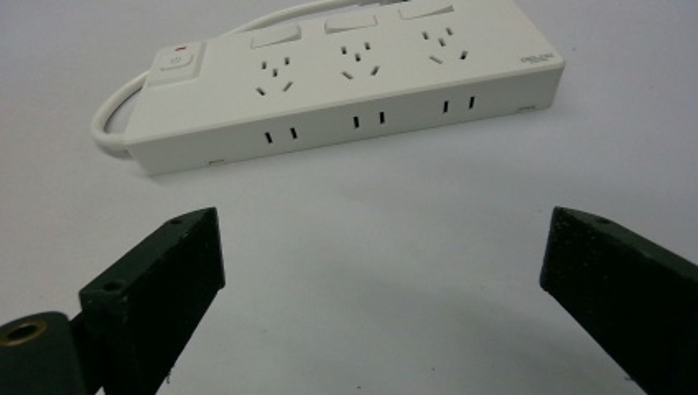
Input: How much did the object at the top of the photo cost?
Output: Can't tell from the photo
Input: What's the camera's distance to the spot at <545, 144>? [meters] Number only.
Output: 0.166
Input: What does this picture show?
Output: A white power strip with its cord lies on a plain pale surface, with two dark gripper fingers reaching in from the lower left and right.
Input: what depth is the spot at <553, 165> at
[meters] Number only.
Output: 0.158
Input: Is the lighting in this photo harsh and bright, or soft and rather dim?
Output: Soft and rather dim
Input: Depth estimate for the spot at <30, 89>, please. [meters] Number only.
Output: 0.262
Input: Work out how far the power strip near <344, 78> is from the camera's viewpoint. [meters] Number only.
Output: 0.176
